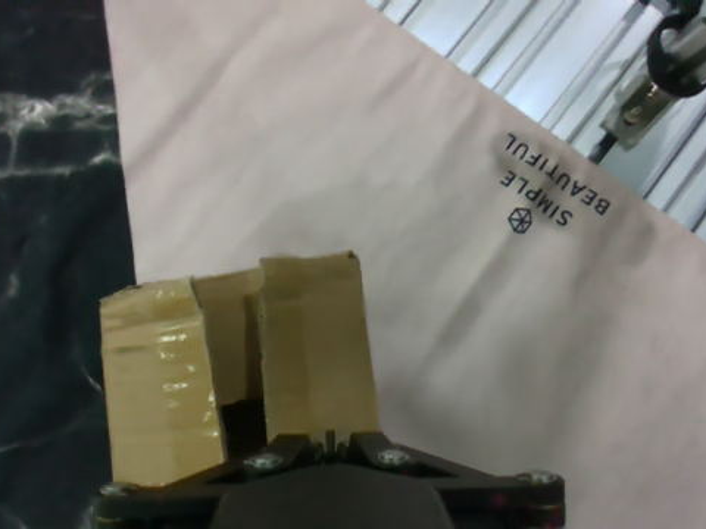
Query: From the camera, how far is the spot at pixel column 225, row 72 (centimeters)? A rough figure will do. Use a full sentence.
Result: The spot at pixel column 225, row 72 is at a depth of 45 cm.
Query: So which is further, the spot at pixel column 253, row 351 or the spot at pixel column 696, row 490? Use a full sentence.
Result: In terms of distance to the camera, between the spot at pixel column 253, row 351 and the spot at pixel column 696, row 490 the larger belongs to the spot at pixel column 696, row 490.
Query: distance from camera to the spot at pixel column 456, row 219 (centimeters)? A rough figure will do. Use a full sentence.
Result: The depth at the spot at pixel column 456, row 219 is 45 cm.
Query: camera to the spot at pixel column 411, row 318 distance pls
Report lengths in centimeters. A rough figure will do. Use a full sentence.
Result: Relative to the camera, the spot at pixel column 411, row 318 sits at a depth of 44 cm.
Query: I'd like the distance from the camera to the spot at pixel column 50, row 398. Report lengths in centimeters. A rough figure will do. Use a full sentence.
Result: From where the picture was taken, the spot at pixel column 50, row 398 is about 41 cm away.
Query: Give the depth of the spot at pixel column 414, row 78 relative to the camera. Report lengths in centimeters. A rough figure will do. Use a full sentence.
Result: Looking through the camera, the spot at pixel column 414, row 78 is about 45 cm away.
